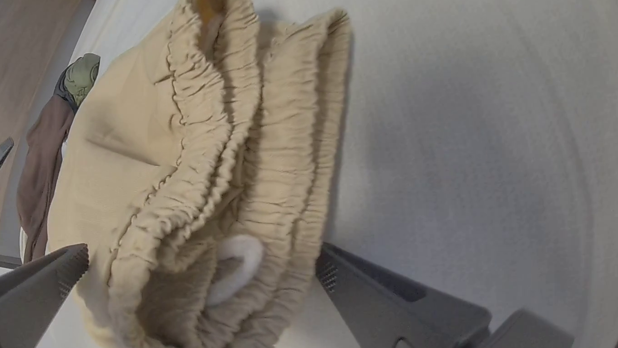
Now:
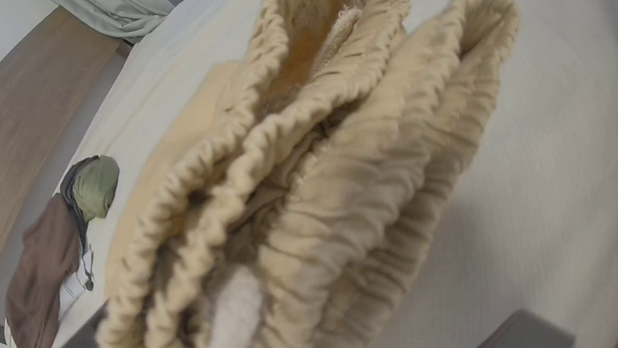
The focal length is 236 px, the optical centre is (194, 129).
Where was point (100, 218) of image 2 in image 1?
[89, 93]
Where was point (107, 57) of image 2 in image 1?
out of view
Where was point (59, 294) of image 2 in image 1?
[61, 153]
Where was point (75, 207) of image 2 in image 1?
[67, 96]
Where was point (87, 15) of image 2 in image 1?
out of view
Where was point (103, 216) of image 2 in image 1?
[91, 89]
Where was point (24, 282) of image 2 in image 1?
[31, 171]
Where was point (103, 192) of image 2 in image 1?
[89, 69]
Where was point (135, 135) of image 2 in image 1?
[110, 30]
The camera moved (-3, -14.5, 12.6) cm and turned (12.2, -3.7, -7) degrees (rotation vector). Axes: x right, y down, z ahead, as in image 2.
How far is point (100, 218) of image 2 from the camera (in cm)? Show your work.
Same point in image 1: (89, 93)
Lens distortion: too large to triangulate
Depth ≈ 36.3 cm
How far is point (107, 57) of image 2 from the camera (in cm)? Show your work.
Same point in image 1: out of view, so can't triangulate
Depth ≈ 112.4 cm
